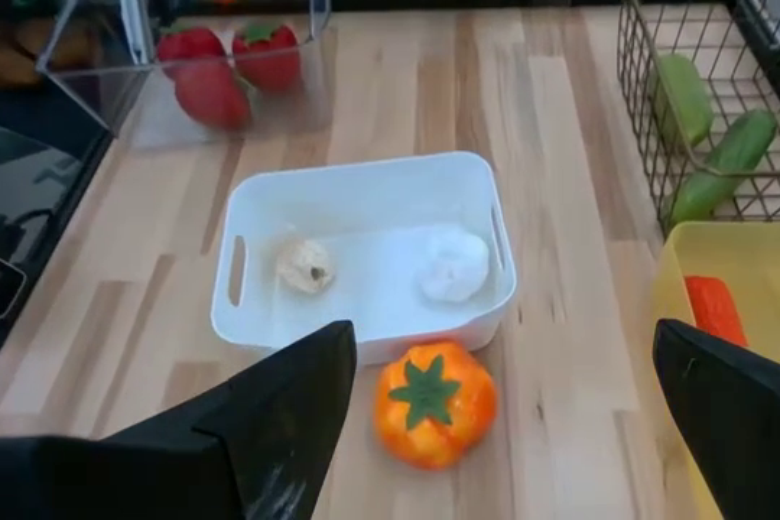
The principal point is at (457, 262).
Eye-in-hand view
Question: Using the camera's axis convention (x right, y down, z forward), give the vector in centimetres that goes from the gripper's fingertips to the orange pepper.
Answer: (-2.6, 6.6, 17.3)

